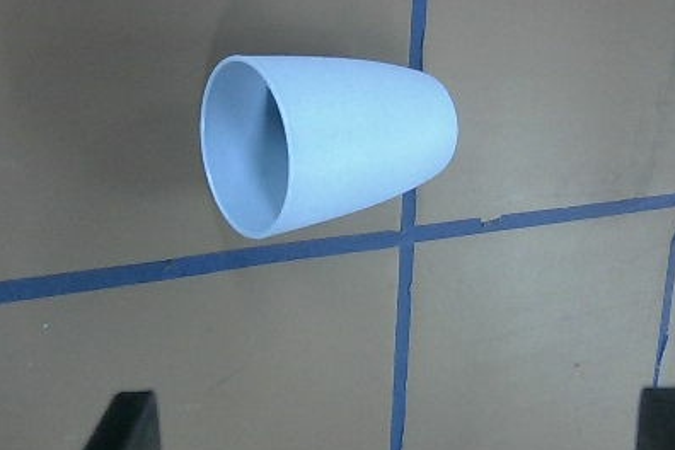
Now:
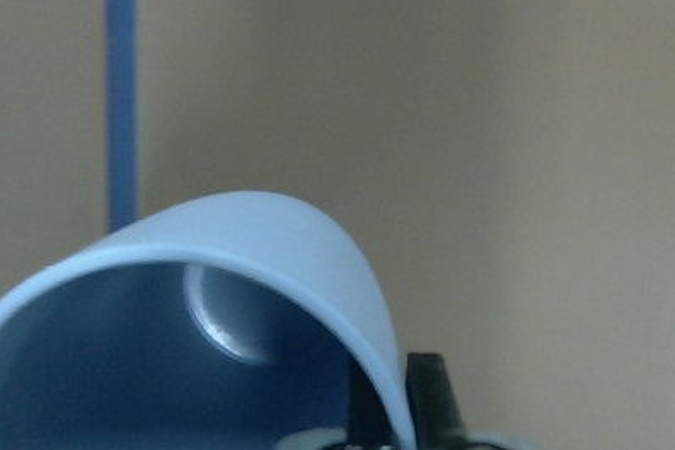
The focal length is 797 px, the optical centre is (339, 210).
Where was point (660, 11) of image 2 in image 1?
out of view
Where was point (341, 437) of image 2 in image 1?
on the gripper
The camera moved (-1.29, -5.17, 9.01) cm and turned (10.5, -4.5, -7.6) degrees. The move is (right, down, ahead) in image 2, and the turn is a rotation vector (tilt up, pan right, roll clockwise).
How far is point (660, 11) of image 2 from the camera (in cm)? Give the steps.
In image 1: out of view, so can't triangulate
Estimated depth: about 35.1 cm
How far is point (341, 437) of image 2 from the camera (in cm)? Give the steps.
In image 1: it moves with the camera, so can't triangulate
Estimated depth: about 12.4 cm
